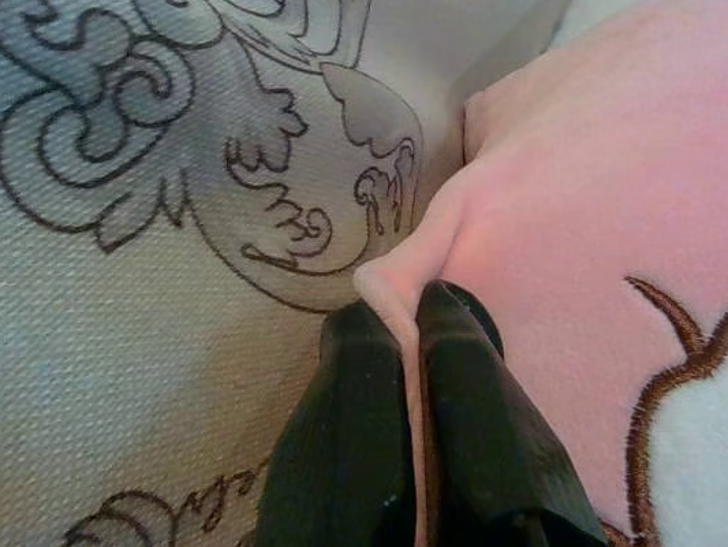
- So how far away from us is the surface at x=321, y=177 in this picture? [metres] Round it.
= 0.13
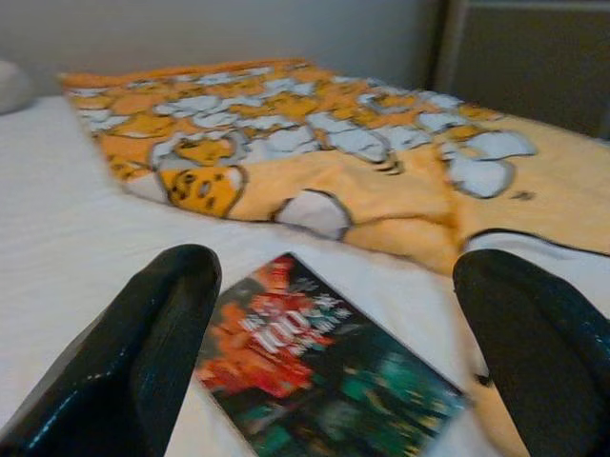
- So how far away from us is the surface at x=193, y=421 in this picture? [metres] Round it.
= 0.27
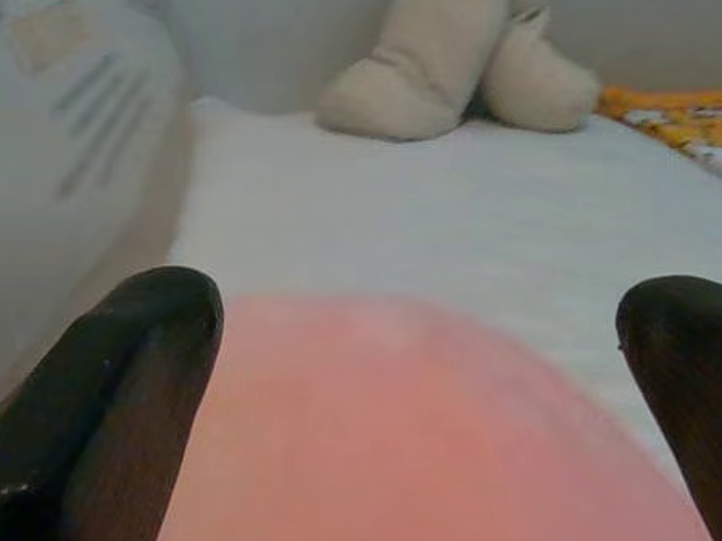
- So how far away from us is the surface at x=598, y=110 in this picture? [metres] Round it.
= 1.19
